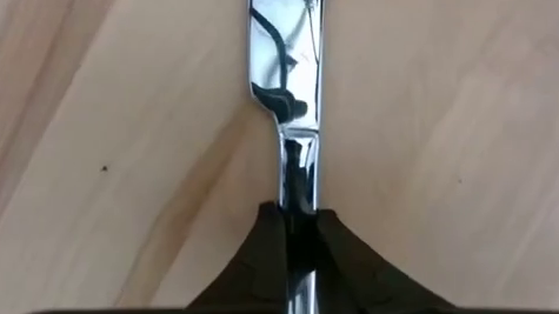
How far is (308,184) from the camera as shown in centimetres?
9.2

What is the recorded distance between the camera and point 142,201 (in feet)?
0.30

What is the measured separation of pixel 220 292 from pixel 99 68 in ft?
0.19

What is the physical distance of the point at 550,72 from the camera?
0.295 feet

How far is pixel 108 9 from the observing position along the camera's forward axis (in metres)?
0.08

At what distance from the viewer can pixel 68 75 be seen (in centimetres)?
8.4

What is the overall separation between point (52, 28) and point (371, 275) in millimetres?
85

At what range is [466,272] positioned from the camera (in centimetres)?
9.6

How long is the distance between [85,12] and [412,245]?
9.4cm

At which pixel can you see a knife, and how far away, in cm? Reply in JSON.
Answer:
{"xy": [284, 22], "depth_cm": 8.8}

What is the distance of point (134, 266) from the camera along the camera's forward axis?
0.306 feet

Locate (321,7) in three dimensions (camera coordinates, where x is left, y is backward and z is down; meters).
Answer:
(-0.009, -0.087, -0.034)

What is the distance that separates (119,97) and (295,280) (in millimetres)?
61

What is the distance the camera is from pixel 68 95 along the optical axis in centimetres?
8.5

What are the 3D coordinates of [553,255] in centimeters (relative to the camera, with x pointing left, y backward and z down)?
(-6.9, -9.8, 2.5)
